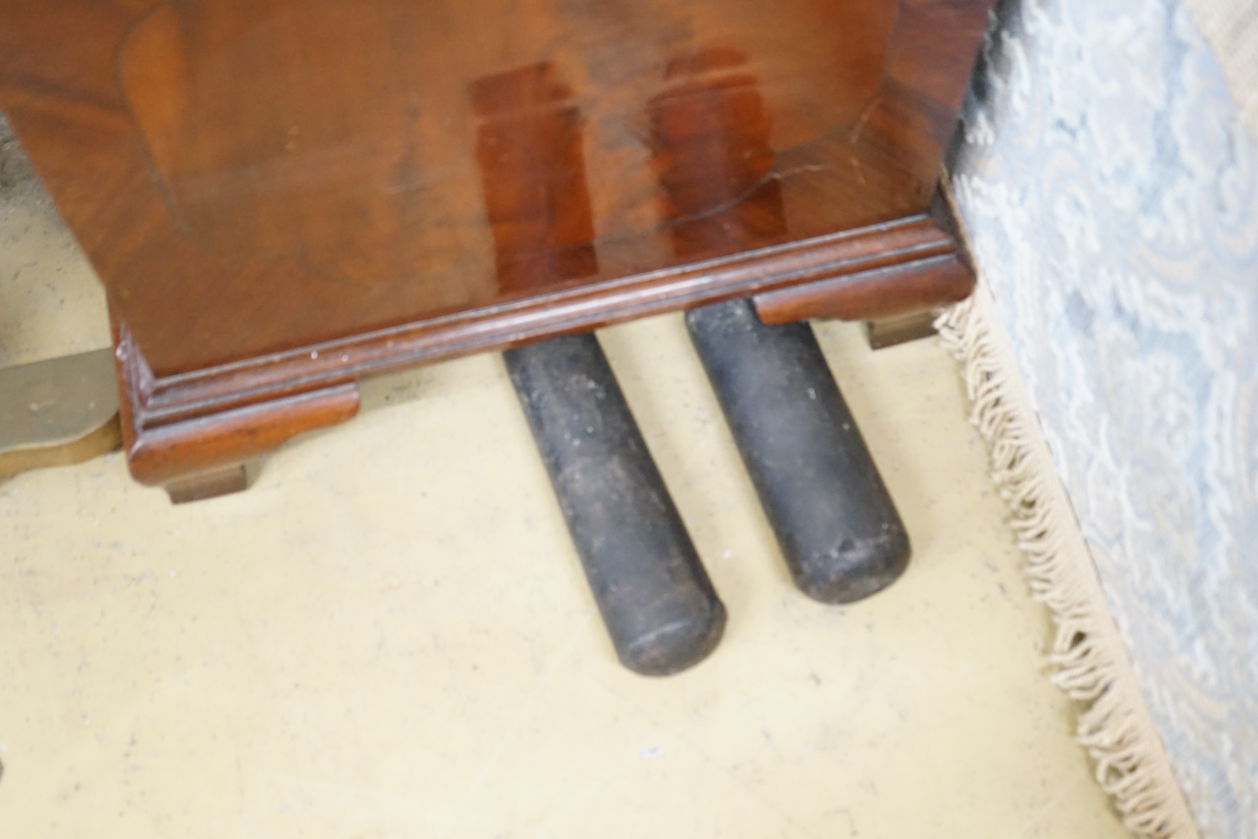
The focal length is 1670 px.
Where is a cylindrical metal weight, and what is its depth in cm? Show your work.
Position in the image: (616, 508)
Edges: (544, 342), (685, 667)
Size in pixels = √((685 - 544)² + (667 - 342)²) = 354 px
Real size ≈ 18.0 cm
Depth = focal length · real size / size in pixels = 1670 · 18.0 / 354 = 84.9 cm
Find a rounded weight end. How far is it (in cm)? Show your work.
Position in the image: (854, 567)
Edges: (799, 586), (911, 549)
Size in pixels = √((911 - 799)² + (586 - 549)²) = 118 px
Real size ≈ 5.9 cm
Depth = focal length · real size / size in pixels = 1670 · 5.9 / 118 = 83.5 cm
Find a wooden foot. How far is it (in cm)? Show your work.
Position in the image: (211, 429)
Edges: (123, 432), (357, 411)
Size in pixels = √((357 - 123)² + (432 - 411)²) = 235 px
Real size ≈ 11.9 cm
Depth = focal length · real size / size in pixels = 1670 · 11.9 / 235 = 84.6 cm
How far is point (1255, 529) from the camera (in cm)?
69.6
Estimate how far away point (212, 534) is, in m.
0.908
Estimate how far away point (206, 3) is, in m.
0.646
